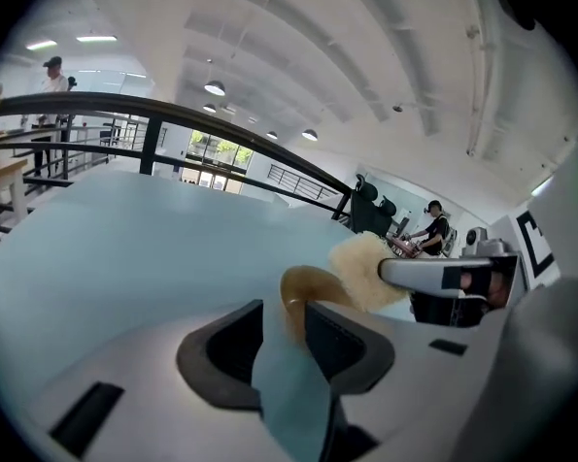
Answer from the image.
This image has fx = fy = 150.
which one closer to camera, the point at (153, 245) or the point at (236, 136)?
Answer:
point at (153, 245)
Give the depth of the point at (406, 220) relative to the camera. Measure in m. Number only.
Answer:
2.61
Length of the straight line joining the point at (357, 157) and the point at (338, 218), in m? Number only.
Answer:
4.20
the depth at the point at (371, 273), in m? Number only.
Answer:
0.13
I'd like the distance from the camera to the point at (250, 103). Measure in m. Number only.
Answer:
4.02
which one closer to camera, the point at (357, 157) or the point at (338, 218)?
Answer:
point at (338, 218)
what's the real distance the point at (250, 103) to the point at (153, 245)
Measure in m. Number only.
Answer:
5.99
